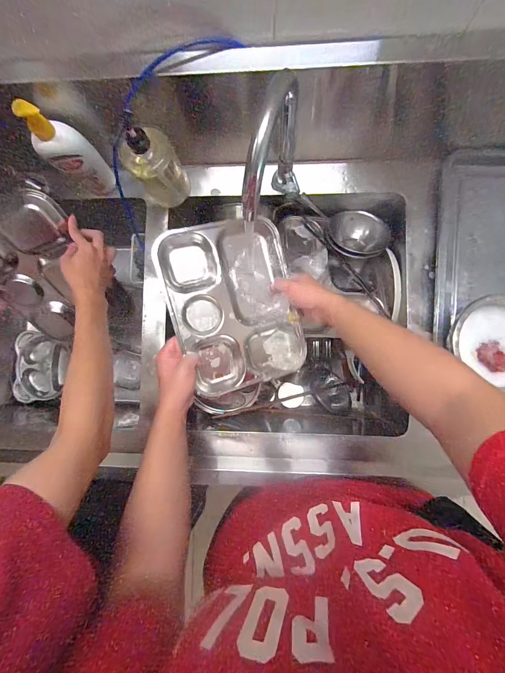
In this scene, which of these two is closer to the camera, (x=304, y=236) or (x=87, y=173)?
(x=87, y=173)

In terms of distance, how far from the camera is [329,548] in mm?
287

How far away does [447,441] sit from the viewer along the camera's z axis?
13.68 inches

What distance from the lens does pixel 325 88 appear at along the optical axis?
2.262 ft

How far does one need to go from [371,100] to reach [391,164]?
171 mm

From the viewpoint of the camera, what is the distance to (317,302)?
20.38 inches

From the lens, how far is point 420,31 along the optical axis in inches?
23.46

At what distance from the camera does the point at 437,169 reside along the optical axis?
58.8cm

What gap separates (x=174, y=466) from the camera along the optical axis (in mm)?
451

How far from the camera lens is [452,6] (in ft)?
1.835

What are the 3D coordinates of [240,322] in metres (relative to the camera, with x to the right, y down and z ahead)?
(-0.022, -0.026, 0.554)

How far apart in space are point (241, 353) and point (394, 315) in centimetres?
34.4

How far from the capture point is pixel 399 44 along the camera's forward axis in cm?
62.0

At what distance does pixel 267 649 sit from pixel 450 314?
57.9cm

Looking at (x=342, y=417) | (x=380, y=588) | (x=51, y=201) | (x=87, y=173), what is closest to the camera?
(x=380, y=588)

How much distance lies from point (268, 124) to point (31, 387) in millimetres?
957

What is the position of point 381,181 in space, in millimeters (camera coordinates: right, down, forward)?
(278, -334, 645)

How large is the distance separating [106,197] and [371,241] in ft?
1.965

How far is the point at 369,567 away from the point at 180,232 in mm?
505

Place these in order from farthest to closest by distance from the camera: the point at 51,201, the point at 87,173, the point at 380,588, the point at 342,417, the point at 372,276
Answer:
the point at 342,417 → the point at 372,276 → the point at 87,173 → the point at 51,201 → the point at 380,588

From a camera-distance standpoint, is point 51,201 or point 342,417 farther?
point 342,417

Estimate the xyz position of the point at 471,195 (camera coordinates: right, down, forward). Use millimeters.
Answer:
(438, -281, 597)

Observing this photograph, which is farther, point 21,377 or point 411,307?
point 21,377
